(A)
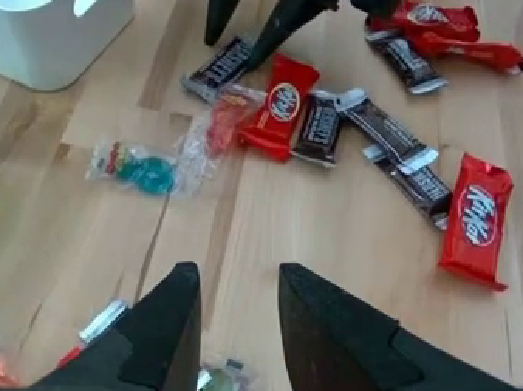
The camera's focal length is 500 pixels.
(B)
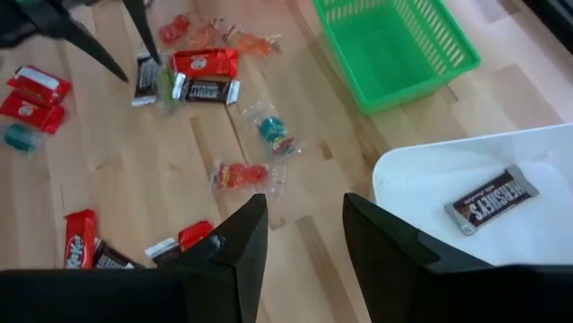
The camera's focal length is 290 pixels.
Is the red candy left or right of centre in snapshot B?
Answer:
left
